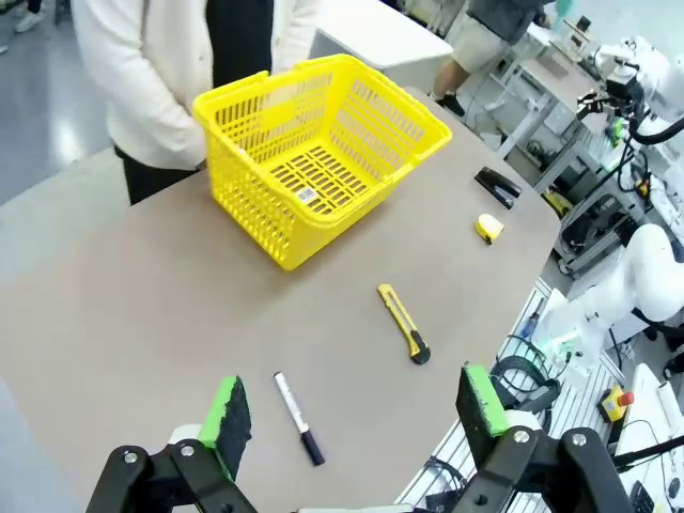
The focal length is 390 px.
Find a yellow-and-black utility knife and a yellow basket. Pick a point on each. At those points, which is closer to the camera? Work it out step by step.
Yellow-and-black utility knife: pixel (419, 352), depth ≈ 58.7 cm
Yellow basket: pixel (312, 143), depth ≈ 75.2 cm
Comparison: 58.7 < 75.2
Closer: yellow-and-black utility knife
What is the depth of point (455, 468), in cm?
62.5
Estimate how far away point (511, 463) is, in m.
0.078
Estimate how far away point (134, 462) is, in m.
0.086
